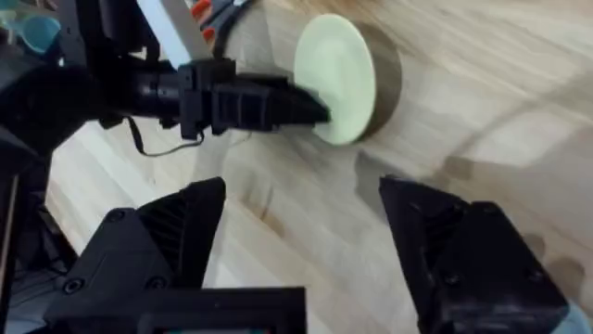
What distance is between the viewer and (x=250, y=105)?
0.287 m

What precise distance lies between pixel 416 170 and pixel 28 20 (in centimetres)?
59.6

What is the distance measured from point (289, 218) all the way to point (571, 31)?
0.289 metres

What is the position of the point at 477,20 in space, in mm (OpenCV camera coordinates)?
(137, -109, 262)

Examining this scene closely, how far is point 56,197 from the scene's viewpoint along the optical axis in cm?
76.3

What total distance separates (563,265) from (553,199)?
4.7 cm

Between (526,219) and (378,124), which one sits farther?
(378,124)

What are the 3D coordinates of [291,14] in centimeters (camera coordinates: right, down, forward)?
(-1.0, -15.9, 36.4)

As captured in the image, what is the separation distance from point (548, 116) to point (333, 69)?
17.1 centimetres

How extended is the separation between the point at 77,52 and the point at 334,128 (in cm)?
23.3

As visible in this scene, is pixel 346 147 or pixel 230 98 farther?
pixel 346 147

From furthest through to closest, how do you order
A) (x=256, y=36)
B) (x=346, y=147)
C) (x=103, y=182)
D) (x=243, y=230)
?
(x=103, y=182), (x=243, y=230), (x=256, y=36), (x=346, y=147)

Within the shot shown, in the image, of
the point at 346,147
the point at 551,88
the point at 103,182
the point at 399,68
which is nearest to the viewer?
the point at 551,88

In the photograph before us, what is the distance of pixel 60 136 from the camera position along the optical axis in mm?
279

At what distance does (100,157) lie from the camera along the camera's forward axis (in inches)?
24.87

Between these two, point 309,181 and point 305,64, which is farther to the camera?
point 309,181

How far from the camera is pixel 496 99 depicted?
0.843 feet

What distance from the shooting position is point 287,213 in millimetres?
379

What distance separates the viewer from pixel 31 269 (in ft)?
6.919

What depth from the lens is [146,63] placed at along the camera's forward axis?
1.040 ft

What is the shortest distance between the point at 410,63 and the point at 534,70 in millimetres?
90

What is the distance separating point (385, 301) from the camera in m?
0.316

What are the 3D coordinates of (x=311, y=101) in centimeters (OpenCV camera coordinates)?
(1.1, -5.8, 32.6)
